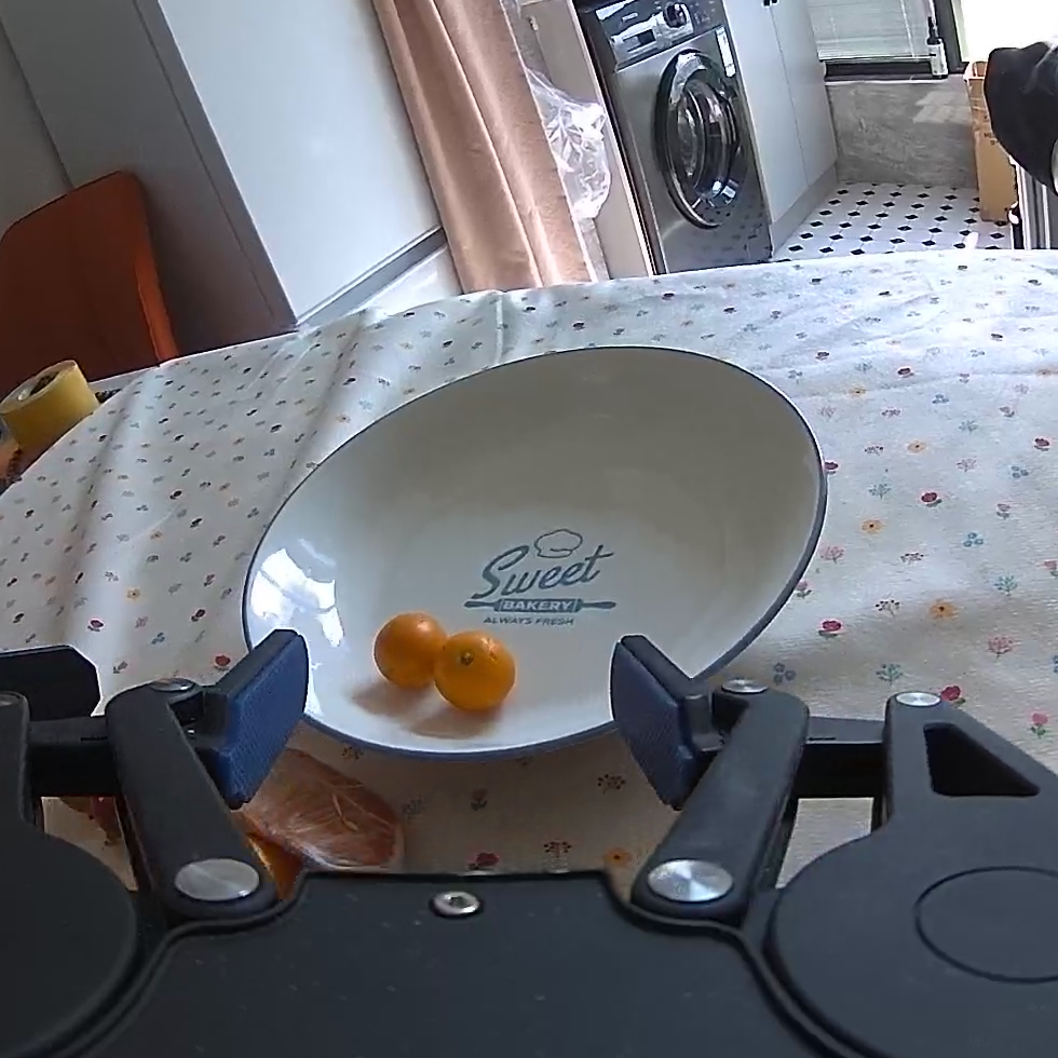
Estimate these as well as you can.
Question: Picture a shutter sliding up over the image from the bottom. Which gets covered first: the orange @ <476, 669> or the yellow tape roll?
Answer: the orange

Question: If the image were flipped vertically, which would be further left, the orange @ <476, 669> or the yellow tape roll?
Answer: the yellow tape roll

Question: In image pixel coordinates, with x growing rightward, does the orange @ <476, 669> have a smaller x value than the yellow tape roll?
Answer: no

